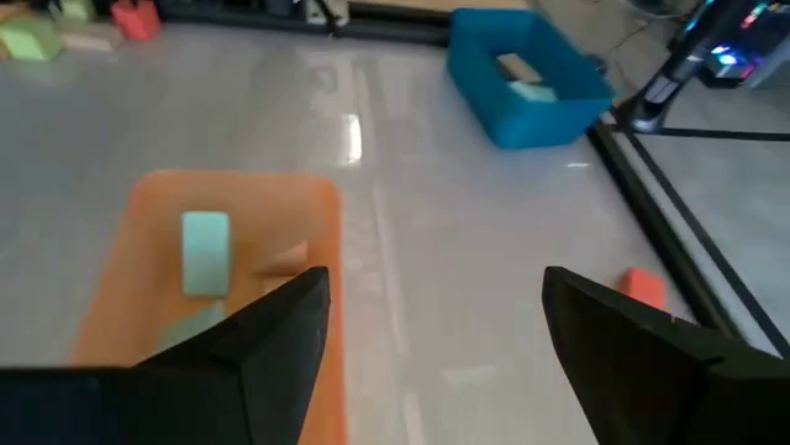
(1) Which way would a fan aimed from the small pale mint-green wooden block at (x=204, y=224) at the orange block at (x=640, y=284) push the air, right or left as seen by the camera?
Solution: right
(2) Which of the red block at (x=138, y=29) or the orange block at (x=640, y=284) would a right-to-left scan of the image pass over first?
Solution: the orange block
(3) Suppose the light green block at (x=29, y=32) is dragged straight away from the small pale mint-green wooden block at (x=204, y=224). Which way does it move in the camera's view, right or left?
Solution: left
